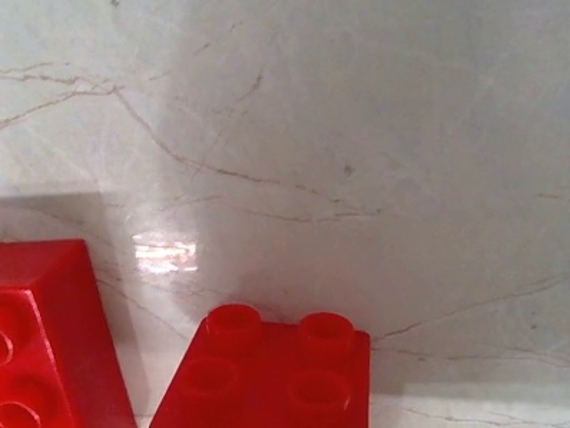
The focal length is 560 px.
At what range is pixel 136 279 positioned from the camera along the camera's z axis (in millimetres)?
105

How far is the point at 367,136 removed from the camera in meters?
0.089

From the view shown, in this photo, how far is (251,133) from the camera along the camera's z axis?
0.300ft

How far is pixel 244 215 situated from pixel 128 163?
2.2 centimetres

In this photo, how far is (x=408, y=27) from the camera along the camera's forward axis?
83 mm

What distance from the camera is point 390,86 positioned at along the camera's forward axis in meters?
0.086

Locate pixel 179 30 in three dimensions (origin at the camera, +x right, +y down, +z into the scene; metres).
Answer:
(-0.016, -0.028, 0.087)

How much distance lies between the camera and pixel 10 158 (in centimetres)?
10.0

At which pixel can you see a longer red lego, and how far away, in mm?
(0,345), 90 mm

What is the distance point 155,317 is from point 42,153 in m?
0.037

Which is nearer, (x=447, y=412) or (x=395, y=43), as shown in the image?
(x=395, y=43)

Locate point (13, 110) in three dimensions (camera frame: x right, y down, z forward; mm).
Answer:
(-47, -18, 96)

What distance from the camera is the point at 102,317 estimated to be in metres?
0.108

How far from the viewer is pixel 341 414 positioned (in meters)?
0.076

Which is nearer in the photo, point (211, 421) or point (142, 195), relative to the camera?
point (211, 421)

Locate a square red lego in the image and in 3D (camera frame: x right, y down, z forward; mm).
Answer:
(265, 402), at (-3, 28, 81)

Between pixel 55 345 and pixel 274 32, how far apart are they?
0.203 feet
